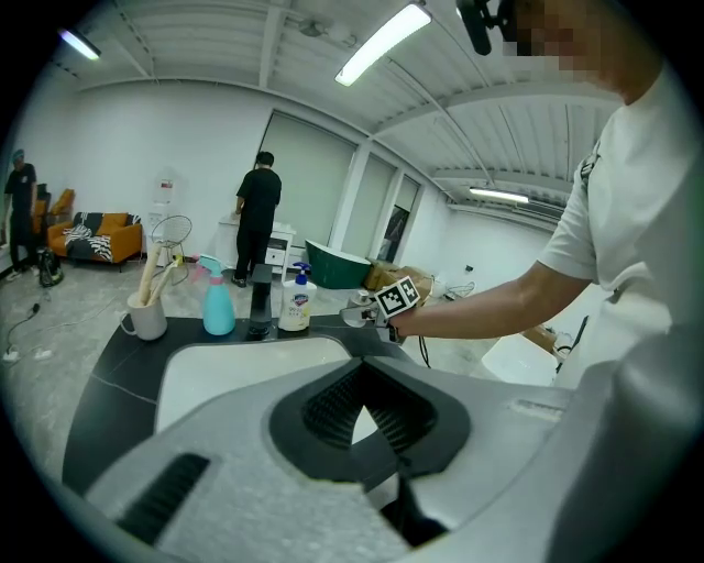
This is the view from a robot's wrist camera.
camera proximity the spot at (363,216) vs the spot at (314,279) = spot at (314,279)
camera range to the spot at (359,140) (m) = 2.52
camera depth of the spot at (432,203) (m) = 3.94
